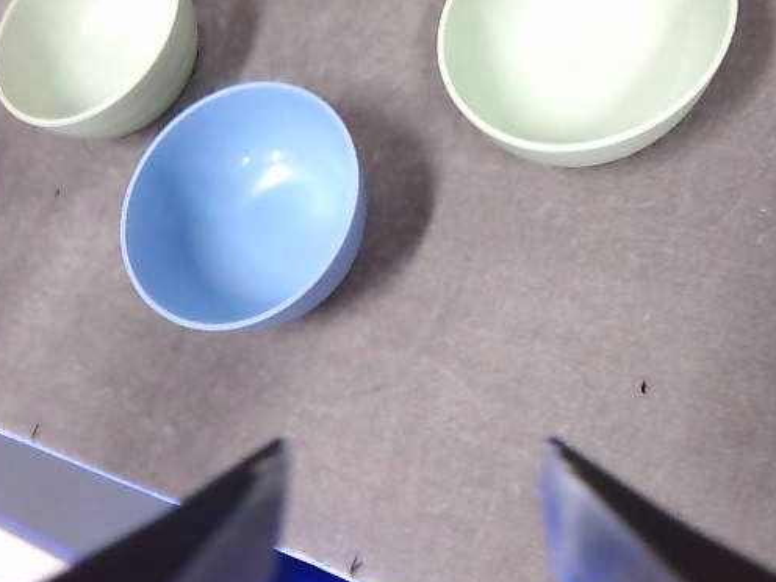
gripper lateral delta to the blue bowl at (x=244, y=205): left: 4 inches
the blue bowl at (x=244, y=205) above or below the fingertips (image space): above
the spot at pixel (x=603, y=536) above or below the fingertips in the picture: below
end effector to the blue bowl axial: 12 inches
